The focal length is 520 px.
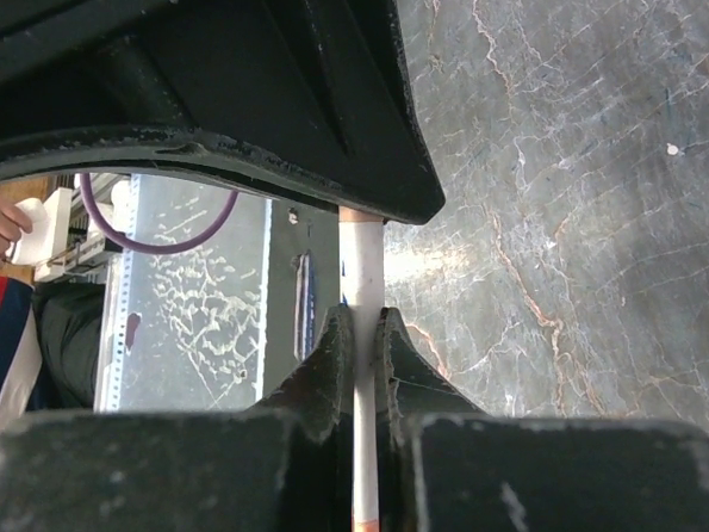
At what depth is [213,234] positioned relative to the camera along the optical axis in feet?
1.55

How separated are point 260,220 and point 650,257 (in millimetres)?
297

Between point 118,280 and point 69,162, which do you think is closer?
point 69,162

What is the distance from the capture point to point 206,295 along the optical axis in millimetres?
477

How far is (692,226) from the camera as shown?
175mm

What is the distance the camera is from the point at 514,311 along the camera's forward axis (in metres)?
0.23

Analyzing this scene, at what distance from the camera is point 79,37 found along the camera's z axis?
0.08 m

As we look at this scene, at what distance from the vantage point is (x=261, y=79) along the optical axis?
0.11m

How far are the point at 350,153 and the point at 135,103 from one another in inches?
2.03

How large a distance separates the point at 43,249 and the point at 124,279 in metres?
0.30

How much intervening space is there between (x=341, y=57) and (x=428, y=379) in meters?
0.08

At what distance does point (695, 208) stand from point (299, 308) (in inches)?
9.60

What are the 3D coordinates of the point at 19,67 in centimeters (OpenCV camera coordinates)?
(-4.6, -2.7, 7.2)

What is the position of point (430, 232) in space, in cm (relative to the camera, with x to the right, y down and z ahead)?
(4.1, -1.8, 27.4)

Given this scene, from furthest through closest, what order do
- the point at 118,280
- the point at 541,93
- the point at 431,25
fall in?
the point at 118,280
the point at 431,25
the point at 541,93

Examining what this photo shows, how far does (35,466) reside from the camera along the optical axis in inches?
1.31

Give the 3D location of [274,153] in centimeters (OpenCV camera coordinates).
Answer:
(-1.7, -2.4, 11.0)

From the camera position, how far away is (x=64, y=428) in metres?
0.04

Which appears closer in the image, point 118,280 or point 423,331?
point 423,331

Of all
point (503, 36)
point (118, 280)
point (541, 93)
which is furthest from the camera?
point (118, 280)

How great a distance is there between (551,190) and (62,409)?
0.95 m

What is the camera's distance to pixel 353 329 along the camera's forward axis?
4.91 inches

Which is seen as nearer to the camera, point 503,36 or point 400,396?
point 400,396
